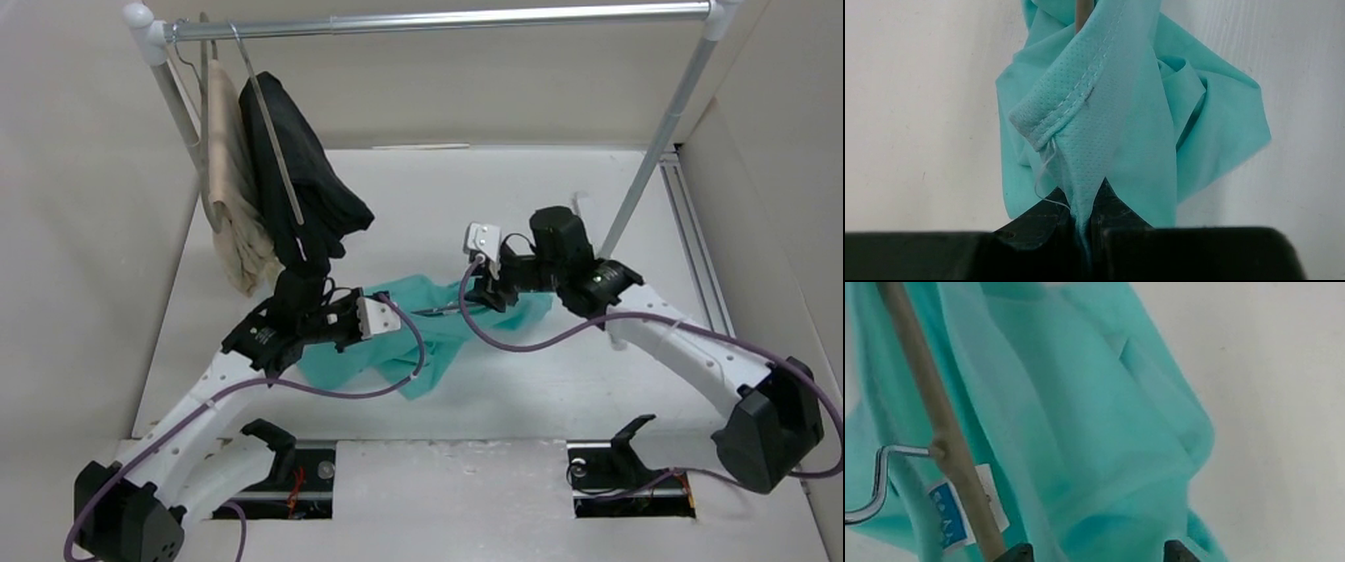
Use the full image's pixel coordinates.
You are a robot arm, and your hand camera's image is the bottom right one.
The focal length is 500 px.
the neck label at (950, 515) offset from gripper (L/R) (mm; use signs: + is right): -50
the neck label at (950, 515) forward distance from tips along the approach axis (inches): 0.8
